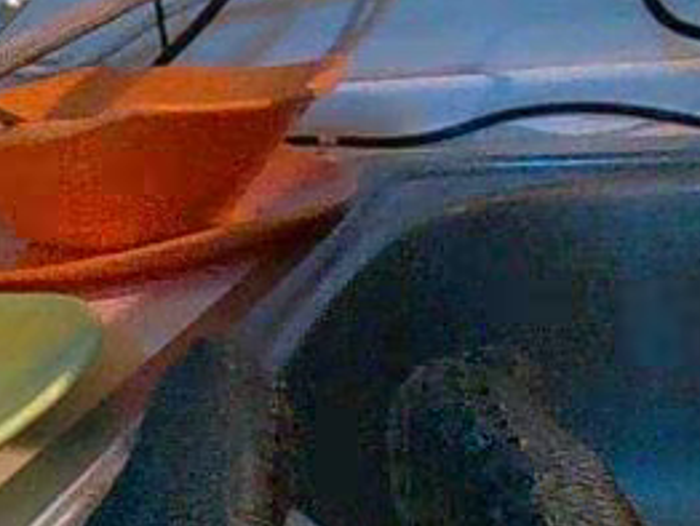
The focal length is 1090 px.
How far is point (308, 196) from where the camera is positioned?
1.428 ft

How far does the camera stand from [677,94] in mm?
530

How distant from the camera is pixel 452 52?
1.827 ft

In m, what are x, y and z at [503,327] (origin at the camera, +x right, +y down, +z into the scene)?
(0.065, 0.028, 0.469)

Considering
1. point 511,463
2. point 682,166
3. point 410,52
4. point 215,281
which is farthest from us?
point 410,52

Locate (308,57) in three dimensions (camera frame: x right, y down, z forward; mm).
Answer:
(-23, -109, 576)

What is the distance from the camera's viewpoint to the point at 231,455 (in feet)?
0.261

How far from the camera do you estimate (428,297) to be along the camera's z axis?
433 millimetres

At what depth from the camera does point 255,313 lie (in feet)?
1.097

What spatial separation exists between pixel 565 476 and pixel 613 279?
41.2cm

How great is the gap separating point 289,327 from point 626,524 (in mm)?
256

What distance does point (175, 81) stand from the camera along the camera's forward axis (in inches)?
20.01

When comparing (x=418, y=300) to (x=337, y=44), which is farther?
(x=337, y=44)

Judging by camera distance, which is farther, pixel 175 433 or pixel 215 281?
pixel 215 281

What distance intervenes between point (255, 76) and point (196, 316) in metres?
0.176

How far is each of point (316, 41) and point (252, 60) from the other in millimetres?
38

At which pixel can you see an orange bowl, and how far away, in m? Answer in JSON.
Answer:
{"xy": [116, 150], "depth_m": 0.384}

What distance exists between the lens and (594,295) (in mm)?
478
